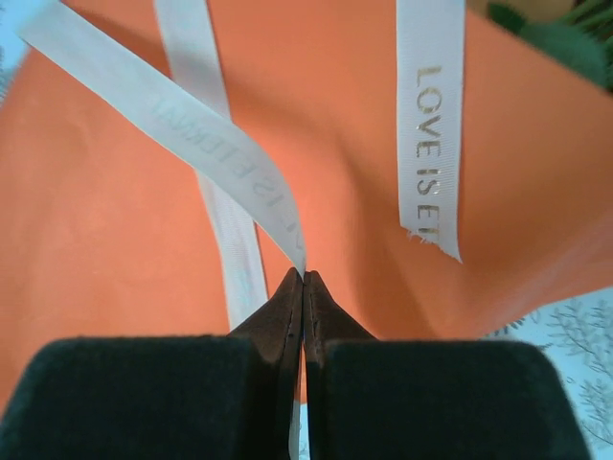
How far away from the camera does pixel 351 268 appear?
0.579 ft

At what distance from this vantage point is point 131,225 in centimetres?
20.6

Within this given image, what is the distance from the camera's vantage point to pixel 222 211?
191 mm

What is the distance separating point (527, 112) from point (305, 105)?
0.084m

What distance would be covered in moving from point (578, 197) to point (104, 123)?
8.38 inches

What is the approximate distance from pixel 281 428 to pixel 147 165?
16.5cm

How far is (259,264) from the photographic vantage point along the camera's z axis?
0.640 ft

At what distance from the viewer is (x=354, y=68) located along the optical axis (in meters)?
0.149

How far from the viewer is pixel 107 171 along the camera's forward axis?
0.197m

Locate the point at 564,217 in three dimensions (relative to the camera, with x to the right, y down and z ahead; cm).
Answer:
(9.8, -0.4, 14.2)

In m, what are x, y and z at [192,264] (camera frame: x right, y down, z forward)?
(-0.063, 0.020, 0.205)

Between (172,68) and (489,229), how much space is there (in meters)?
0.157

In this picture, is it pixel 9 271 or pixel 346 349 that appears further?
pixel 9 271

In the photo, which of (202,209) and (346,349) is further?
(202,209)

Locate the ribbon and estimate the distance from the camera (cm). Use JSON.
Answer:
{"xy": [221, 158], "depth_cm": 15.2}

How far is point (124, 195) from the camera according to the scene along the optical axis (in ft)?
0.658

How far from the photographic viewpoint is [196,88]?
17.4 cm

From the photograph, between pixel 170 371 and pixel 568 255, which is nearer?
pixel 170 371
